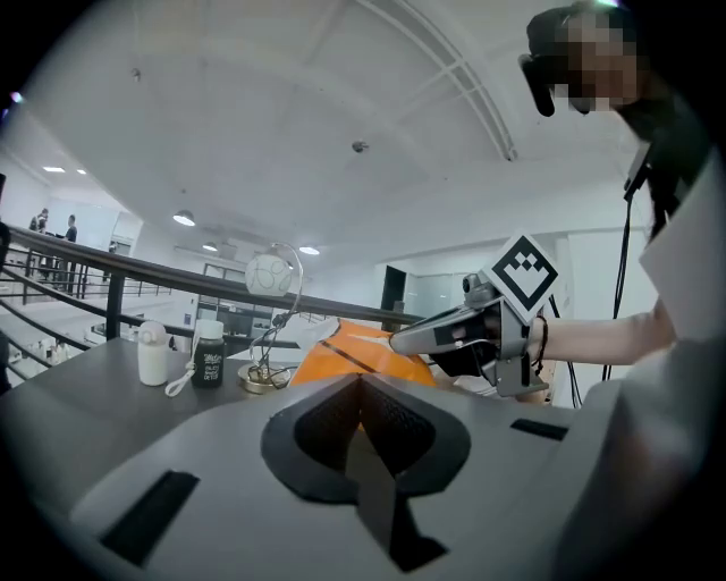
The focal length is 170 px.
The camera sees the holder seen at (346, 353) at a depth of 0.17 m.
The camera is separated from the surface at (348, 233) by 4.68 m.
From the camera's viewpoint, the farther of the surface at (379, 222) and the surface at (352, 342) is the surface at (379, 222).
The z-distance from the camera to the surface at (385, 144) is 2.20 m.
